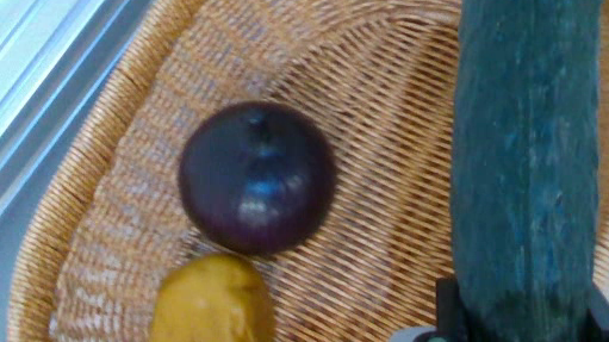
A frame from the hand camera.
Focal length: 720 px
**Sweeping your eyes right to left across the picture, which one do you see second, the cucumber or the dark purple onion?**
the dark purple onion

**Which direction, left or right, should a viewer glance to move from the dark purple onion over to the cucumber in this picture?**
right

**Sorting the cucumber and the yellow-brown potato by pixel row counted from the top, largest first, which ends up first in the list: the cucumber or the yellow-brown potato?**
the yellow-brown potato

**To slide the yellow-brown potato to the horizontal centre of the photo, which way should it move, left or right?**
right

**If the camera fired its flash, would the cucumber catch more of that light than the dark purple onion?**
yes

